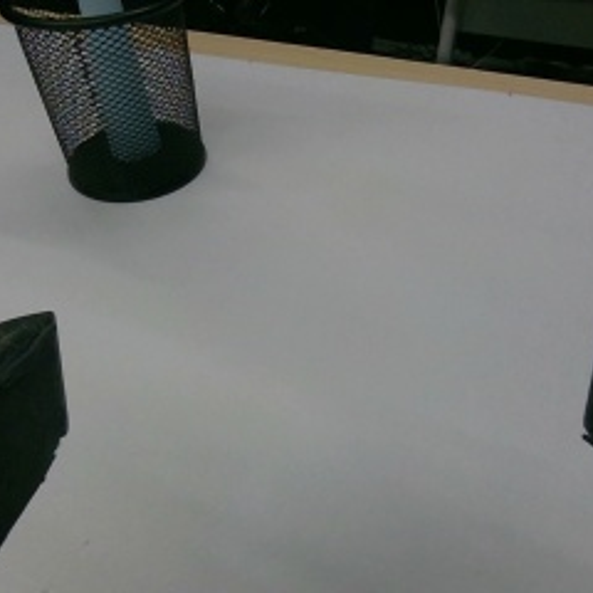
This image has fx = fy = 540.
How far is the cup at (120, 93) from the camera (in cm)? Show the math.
Physical size ≈ 7.4 cm
Opposite edges: (44, 105), (191, 83)
Size in the image = sqrt((191 - 44)^2 + (105 - 83)^2) = 149 px
Depth = focal length * physical size / size in the image = 540 * 7.4 / 149 = 26.8 cm
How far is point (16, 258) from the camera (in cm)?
26.9
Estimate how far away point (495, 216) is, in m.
0.28
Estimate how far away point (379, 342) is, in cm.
22.3
